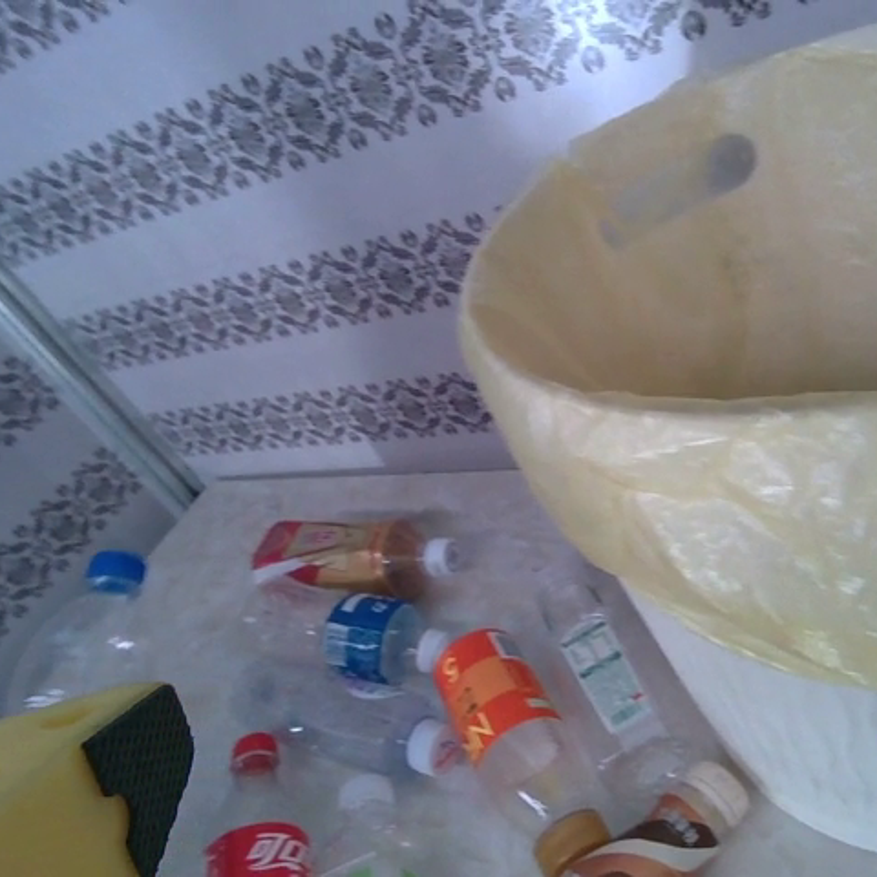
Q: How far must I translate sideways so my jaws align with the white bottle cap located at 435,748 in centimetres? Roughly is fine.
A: left: 6 cm
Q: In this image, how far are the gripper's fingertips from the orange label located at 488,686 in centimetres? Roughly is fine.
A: 35 cm
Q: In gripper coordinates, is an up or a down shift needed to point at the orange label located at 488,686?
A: down
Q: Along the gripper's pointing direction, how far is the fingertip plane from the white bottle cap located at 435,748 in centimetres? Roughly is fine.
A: 24 cm
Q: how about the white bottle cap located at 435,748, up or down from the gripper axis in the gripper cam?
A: down
